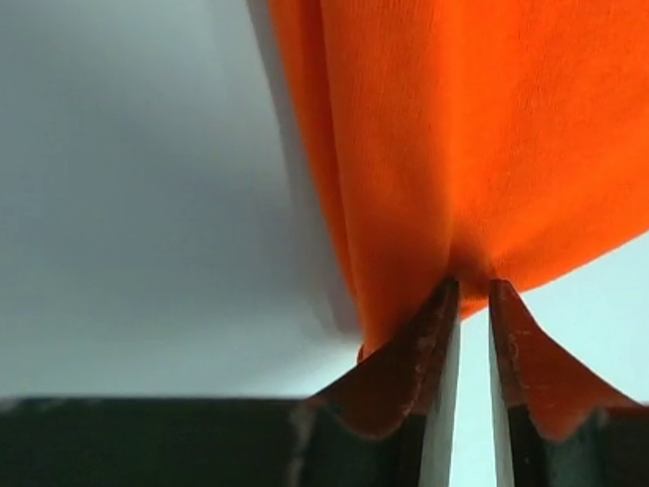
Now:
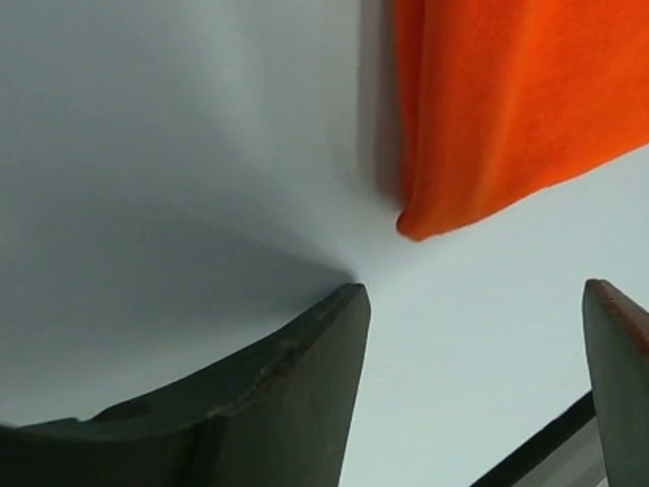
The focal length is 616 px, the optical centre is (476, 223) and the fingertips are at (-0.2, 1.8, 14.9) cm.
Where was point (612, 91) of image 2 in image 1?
[583, 206]
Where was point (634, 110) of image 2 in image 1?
[608, 218]
